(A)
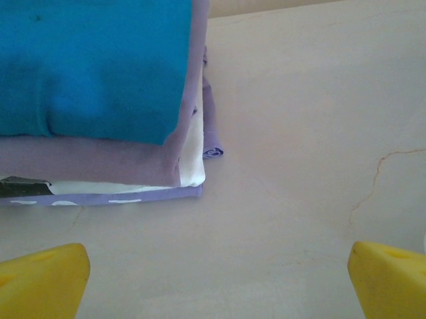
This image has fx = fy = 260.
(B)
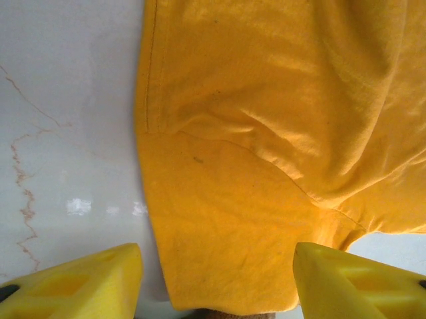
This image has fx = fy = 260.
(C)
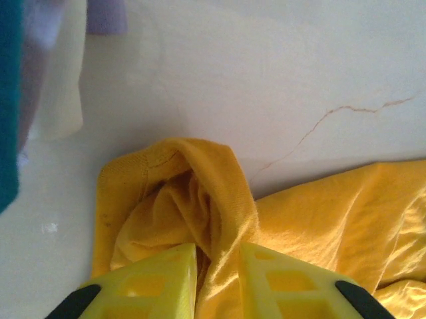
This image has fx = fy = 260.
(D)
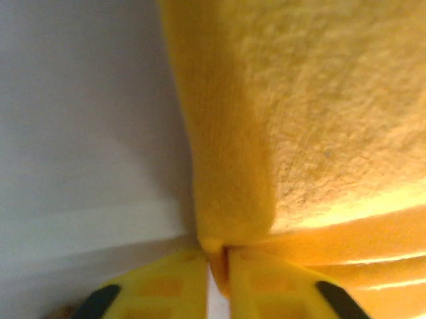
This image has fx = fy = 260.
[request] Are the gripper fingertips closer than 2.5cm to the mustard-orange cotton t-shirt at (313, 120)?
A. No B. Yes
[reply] A. No
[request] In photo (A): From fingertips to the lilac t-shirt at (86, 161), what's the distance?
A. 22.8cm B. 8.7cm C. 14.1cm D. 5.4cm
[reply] B. 8.7cm
